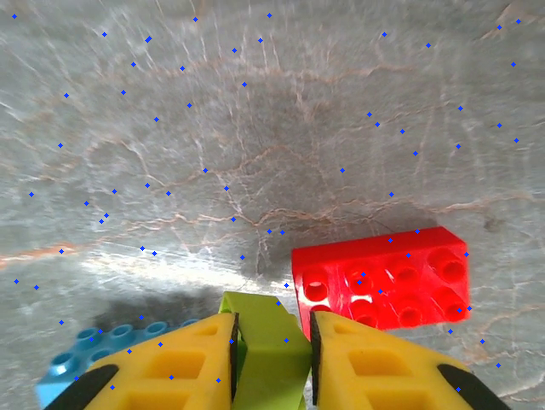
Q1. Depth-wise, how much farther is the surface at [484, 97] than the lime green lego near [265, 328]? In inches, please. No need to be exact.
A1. 1

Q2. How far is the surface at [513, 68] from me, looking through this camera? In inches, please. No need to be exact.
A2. 5

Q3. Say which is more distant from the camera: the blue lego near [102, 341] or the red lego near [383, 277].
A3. blue lego

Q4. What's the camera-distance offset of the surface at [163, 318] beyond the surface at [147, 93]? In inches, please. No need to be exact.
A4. 1

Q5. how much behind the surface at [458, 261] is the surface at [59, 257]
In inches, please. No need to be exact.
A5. 1

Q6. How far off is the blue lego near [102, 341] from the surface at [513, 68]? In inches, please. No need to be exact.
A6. 8

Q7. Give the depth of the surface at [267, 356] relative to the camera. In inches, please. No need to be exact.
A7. 3

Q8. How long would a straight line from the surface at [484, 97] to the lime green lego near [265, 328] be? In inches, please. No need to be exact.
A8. 5

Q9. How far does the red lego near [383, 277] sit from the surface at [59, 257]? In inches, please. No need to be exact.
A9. 5

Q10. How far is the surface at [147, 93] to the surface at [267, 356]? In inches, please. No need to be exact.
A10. 4

